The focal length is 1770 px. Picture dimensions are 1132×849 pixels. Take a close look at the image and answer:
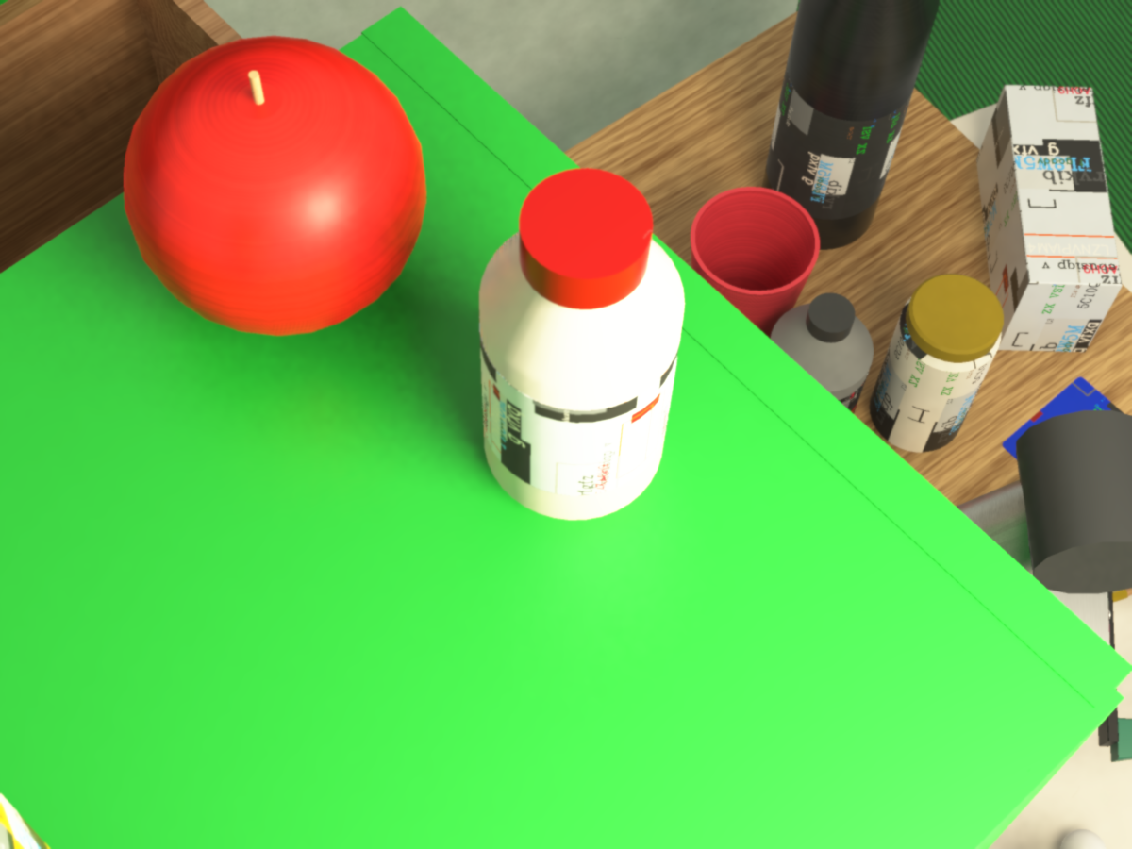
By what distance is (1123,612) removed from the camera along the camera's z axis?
3.914 feet

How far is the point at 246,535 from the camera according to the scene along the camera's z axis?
472mm

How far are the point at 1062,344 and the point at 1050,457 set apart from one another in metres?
0.504

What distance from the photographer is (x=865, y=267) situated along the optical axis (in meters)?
1.318

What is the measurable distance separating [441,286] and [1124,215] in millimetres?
1974

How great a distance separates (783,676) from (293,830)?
130 mm

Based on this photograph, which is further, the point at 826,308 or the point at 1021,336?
the point at 1021,336

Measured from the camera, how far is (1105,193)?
124.3cm

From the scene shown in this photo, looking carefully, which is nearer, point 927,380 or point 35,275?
point 35,275

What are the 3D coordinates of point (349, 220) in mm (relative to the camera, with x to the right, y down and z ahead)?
(-55, -52, 450)

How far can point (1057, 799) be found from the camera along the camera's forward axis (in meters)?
1.131

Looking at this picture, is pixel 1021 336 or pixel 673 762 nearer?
pixel 673 762

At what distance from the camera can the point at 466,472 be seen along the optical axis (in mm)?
483

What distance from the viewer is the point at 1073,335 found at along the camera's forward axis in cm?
126.7

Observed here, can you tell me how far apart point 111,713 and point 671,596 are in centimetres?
14.6

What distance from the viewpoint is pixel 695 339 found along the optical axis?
0.504 meters

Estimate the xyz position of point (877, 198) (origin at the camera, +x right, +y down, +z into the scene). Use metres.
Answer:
(0.229, -0.166, 1.302)
